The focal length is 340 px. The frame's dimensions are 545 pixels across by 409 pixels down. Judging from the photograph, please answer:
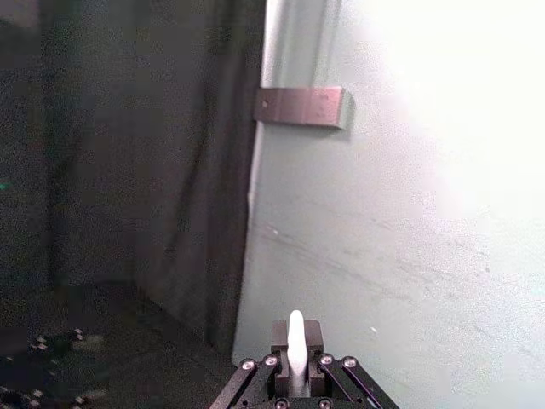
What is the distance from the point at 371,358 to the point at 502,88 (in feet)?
2.034

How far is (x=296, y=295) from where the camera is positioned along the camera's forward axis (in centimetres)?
90.6

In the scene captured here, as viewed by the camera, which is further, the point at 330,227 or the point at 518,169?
the point at 330,227

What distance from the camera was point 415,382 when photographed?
28.12 inches

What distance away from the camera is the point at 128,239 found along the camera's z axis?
890 mm

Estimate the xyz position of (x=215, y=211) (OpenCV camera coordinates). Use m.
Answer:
(-0.163, 0.019, 0.961)

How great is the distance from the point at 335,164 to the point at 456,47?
0.338 m

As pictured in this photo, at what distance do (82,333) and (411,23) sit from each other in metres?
0.803

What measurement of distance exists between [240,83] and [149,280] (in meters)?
0.605

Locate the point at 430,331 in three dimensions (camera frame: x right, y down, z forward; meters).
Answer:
(0.329, 0.264, 0.691)

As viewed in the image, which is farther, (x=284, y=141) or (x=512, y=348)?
(x=284, y=141)

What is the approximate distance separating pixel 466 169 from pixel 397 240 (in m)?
0.198

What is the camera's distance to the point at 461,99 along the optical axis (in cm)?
63.3

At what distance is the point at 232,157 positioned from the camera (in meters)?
0.940

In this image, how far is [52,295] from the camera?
784 millimetres

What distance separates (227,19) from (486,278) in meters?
0.837

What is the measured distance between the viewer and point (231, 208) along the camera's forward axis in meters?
0.962

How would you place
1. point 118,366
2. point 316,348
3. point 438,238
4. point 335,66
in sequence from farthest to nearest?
point 335,66 → point 438,238 → point 118,366 → point 316,348

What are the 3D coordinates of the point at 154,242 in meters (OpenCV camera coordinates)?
(-0.324, 0.103, 0.923)

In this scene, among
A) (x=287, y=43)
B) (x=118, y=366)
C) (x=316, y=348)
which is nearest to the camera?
(x=316, y=348)

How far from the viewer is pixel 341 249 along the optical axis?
81.7cm

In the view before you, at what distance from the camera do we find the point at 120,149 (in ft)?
2.668
